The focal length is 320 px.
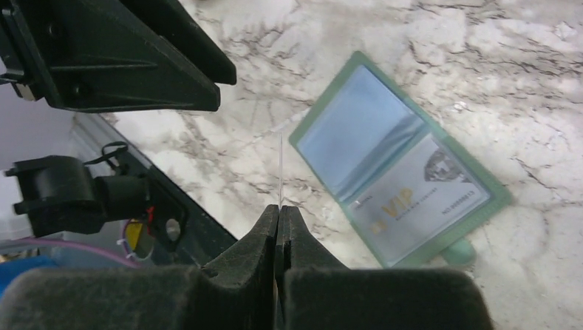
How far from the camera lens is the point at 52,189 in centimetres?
35.0

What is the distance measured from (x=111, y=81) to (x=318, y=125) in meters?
0.17

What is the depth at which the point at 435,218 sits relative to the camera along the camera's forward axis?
0.23m

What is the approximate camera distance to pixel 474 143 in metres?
0.22

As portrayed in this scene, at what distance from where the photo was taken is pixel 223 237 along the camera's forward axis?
14.87 inches

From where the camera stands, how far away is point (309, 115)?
11.84 inches

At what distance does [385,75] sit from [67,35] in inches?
8.25

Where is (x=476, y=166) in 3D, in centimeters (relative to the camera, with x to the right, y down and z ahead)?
(12.5, 0.1, 21.3)

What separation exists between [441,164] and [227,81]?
159mm

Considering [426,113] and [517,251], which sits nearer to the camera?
[517,251]

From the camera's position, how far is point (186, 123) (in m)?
0.41

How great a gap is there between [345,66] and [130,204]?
33.4 cm

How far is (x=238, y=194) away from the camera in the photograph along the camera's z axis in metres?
0.36

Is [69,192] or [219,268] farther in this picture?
[69,192]

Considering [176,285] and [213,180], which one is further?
[213,180]

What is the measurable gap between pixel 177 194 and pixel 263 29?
0.24 meters

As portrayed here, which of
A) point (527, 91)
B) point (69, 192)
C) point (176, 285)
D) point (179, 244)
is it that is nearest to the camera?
point (176, 285)

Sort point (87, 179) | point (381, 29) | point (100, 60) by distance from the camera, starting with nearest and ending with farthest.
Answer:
point (100, 60) → point (381, 29) → point (87, 179)

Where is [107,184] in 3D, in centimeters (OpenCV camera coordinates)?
(-23.8, 2.6, 41.6)

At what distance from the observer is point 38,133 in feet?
1.96

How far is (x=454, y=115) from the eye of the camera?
0.23 metres

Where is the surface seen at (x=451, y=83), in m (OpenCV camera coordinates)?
(0.114, -0.058, 0.228)

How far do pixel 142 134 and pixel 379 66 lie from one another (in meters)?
0.37
